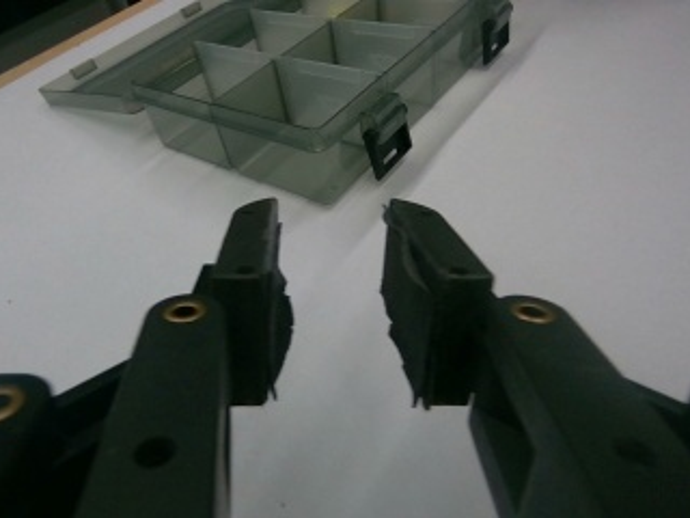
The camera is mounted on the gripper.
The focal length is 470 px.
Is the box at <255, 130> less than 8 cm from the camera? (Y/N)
N
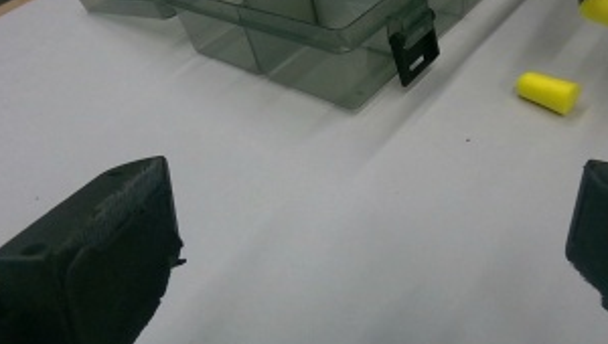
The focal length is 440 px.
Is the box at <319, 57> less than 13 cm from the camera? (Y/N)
N
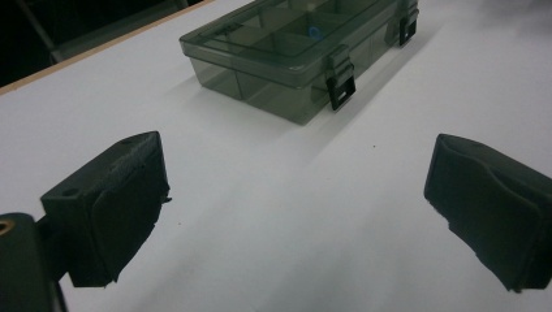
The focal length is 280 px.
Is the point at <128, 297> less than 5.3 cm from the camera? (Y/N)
N
